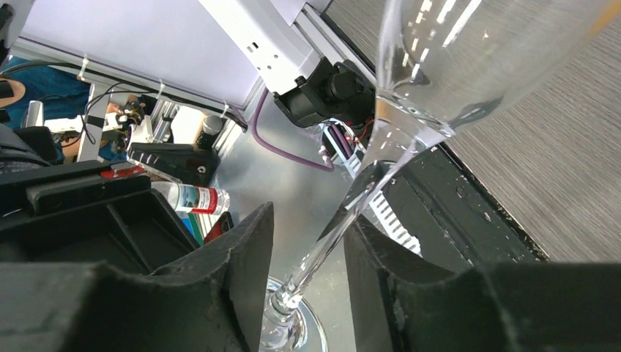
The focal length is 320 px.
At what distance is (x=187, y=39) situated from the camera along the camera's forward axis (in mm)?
616

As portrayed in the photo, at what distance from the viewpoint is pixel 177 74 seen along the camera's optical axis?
25.95 inches

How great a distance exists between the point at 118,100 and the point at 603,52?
0.74 meters

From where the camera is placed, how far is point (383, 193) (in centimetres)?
45.7

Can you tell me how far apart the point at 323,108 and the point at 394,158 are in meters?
0.32

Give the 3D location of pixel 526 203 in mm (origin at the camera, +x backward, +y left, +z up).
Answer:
(-332, -226, -28)

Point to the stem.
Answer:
[346, 212]

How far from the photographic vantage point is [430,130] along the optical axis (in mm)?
91

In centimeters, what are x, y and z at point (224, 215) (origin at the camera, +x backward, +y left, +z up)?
(-74.7, 20.7, -9.0)

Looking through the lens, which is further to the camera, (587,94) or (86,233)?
(587,94)

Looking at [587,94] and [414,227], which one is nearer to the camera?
[587,94]

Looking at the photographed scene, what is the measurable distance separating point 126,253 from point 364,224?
0.11 metres

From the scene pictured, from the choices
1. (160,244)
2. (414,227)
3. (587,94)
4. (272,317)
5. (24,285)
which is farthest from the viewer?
(414,227)

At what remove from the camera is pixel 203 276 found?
0.07 meters

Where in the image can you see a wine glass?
(453, 51)

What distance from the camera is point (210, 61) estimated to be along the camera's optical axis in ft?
2.19

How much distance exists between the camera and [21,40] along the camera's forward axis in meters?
0.50

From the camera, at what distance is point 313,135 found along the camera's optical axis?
58.5 cm

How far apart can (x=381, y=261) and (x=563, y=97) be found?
0.35 metres
